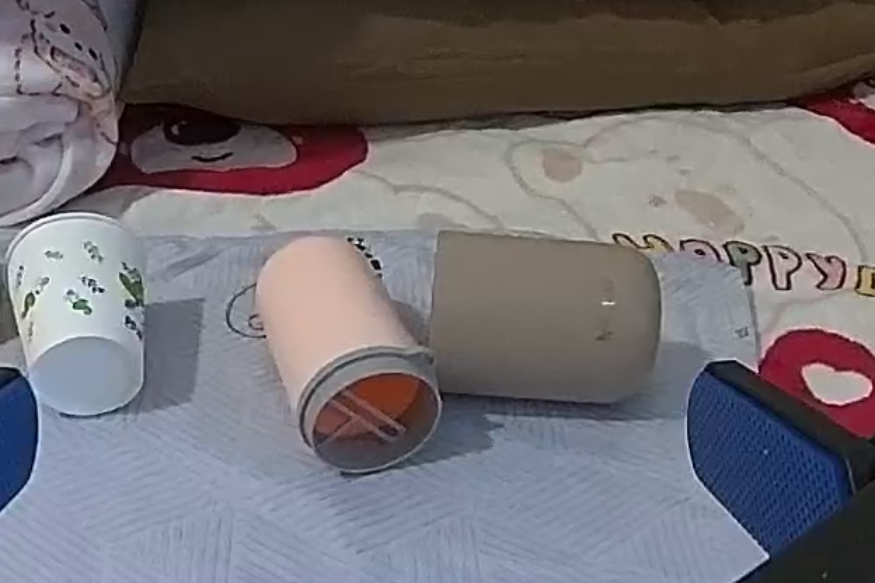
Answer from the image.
The gripper's maximum opening is 0.13 metres. Is the tan cup at pixel (352,366) too wide to go between the fingers?
Answer:
No.
Compared with the small white cup at pixel (72,271), which side is the tan cup at pixel (352,366) on in the image, left or right?
Answer:
Right.
Answer up or down. In the frame, which way is the small white cup at pixel (72,271) from the tan cup at pixel (352,366)?
Answer:
Up.
